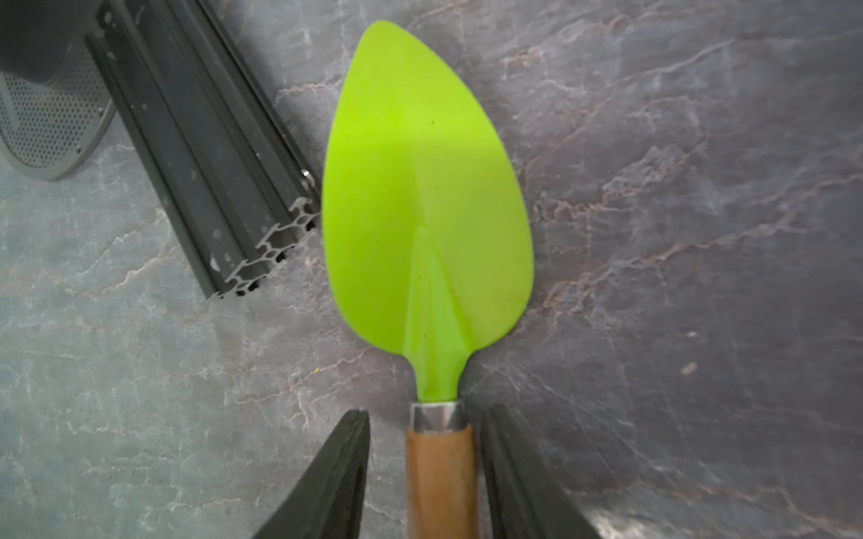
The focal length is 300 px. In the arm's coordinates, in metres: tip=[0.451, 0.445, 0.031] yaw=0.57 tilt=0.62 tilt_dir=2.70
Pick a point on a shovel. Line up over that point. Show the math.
Shovel: pixel (429, 251)
Spot straight below the gripper: (426, 433)
Gap right in the picture ≈ 0.001 m
Gap up in the picture ≈ 0.053 m
Picture right, in the arm's axes = (cos(yaw), sin(yaw)) = (cos(0.57), sin(0.57)) = (0.842, 0.540)
Picture up, in the arm's axes = (-sin(yaw), cos(yaw)) = (-0.540, 0.842)
Move = gap right × picture right + gap up × picture up = 0.001 × (0.842, 0.540) + 0.053 × (-0.540, 0.842) = (-0.028, 0.045) m
New position = tip + move = (0.451, 0.445) + (-0.028, 0.045) = (0.423, 0.490) m
Length of the move = √((-0.028)² + 0.045²) = 0.053 m
Lined up before the move (within 0.02 m)? 0.053 ≥ 0.02, so no
